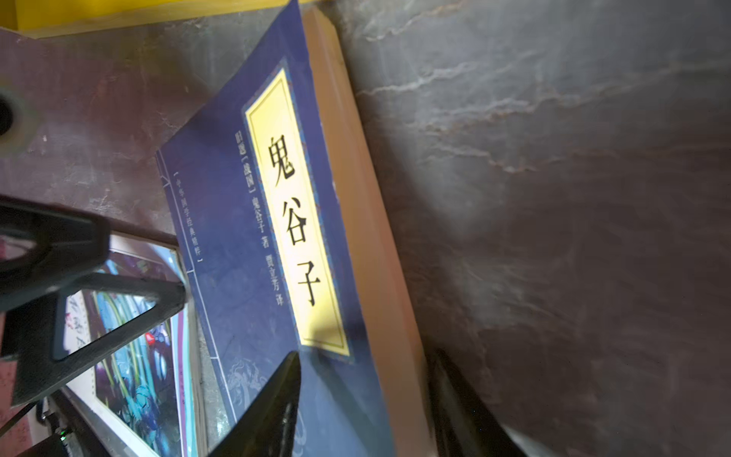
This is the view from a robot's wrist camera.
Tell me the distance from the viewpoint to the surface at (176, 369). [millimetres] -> 183 mm
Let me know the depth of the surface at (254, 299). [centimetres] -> 11.5 cm
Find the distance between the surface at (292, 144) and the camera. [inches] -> 3.3 in
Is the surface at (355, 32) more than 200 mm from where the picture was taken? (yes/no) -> no
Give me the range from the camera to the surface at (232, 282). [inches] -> 4.9 in
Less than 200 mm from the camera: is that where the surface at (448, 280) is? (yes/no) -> yes
